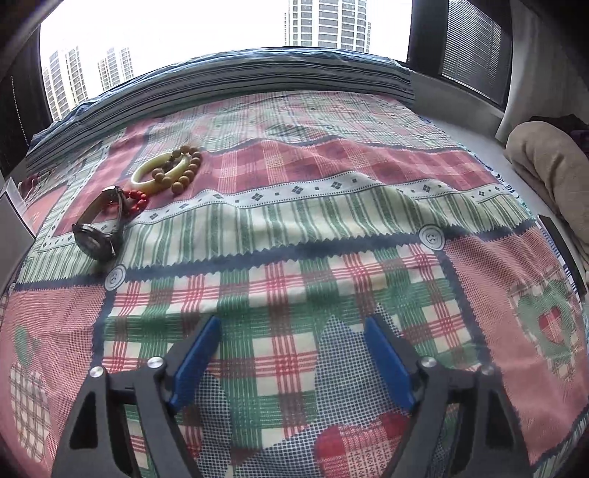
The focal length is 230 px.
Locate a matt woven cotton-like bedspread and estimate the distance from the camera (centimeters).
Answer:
(295, 228), 15.9 centimeters

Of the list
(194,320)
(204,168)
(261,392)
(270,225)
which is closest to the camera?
(261,392)

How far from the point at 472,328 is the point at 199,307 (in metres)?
0.176

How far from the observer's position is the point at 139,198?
0.621ft

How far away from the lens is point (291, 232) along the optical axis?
156mm

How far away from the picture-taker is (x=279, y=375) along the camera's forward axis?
101mm

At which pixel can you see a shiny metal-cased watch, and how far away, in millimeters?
(98, 239), 128 millimeters

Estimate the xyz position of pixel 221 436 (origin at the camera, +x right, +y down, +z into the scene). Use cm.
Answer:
(-3.3, 8.8, 7.9)

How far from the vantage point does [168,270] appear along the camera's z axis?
0.458ft

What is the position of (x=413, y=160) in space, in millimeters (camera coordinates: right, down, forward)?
(151, -116, 234)

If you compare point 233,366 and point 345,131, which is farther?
point 345,131

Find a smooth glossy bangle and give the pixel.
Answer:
[146, 186]

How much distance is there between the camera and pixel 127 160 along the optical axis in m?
0.269

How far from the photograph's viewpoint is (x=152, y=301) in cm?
12.4

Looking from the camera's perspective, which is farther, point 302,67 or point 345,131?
point 302,67

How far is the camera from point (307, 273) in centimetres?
13.7

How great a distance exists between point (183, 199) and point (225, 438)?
186mm

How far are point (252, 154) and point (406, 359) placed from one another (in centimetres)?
22.9

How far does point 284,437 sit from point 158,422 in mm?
62

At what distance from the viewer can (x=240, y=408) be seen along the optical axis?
8.8 centimetres
